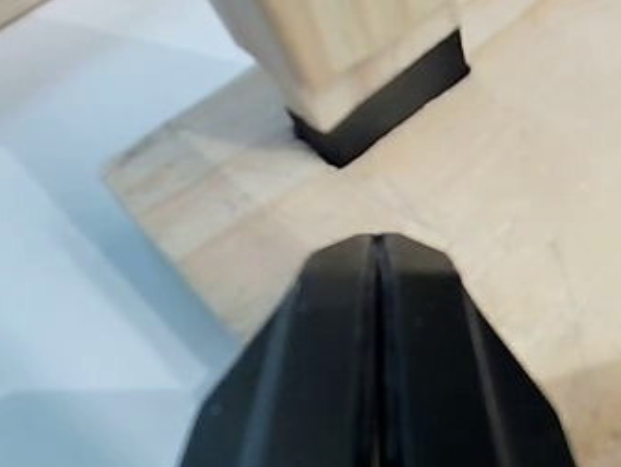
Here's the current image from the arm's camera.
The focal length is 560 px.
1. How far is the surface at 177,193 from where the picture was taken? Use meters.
0.116 m.
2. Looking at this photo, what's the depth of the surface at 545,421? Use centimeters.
6.0 cm.
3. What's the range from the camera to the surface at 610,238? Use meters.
0.098 m.
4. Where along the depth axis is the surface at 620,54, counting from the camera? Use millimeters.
116 mm.
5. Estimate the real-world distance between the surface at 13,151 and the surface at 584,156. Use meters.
0.148 m.
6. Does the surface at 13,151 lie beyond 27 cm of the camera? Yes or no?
No.
